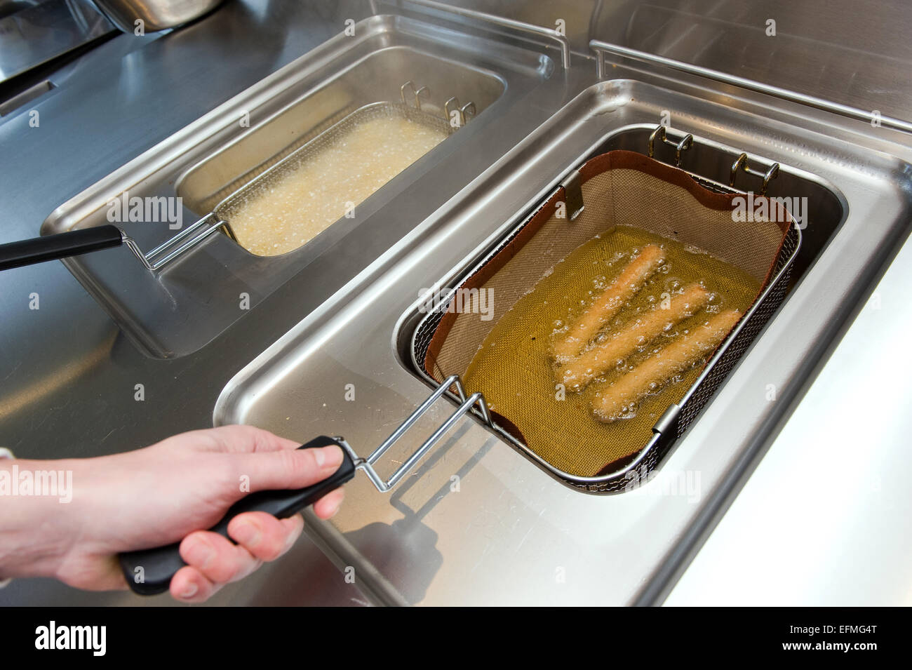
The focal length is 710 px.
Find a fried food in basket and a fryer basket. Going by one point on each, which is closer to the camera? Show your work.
Fried food in basket: at (631, 338), depth ≈ 49.9 cm
Fryer basket: at (692, 396), depth ≈ 39.9 cm
Compare the depths: 39.9 < 49.9
Closer to the camera: fryer basket
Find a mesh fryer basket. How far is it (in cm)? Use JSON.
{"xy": [559, 236], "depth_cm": 53.7}
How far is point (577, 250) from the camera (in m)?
0.561
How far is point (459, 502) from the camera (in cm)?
39.1
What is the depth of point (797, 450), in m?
0.372
